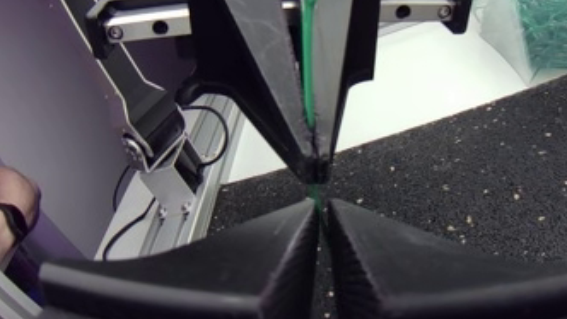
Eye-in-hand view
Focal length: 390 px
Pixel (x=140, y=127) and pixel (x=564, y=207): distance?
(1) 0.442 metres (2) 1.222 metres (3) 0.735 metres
(1) 0.442 metres
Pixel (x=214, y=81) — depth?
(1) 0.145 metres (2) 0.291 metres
(1) 0.145 metres
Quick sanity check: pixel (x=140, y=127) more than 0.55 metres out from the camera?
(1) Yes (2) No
(2) No
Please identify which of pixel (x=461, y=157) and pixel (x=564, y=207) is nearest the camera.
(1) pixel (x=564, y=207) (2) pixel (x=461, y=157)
(1) pixel (x=564, y=207)
